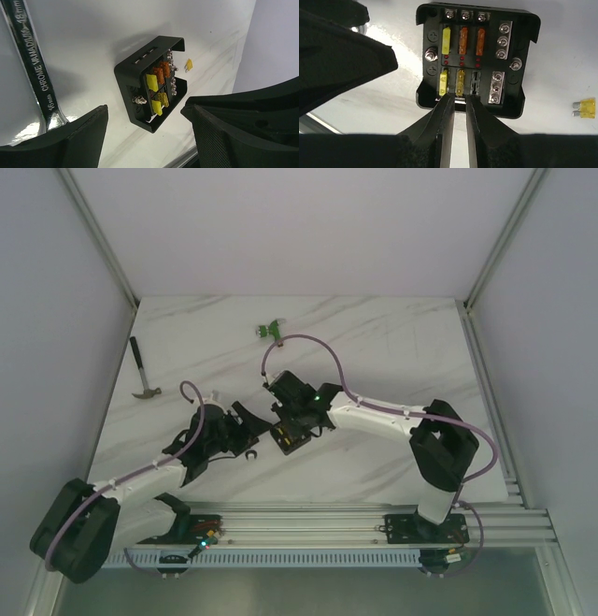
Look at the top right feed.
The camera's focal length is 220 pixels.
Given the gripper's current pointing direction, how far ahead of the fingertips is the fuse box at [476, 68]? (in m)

around 0.032 m

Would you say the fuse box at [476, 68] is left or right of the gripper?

right

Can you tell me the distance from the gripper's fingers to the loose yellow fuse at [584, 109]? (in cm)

around 13.7 cm

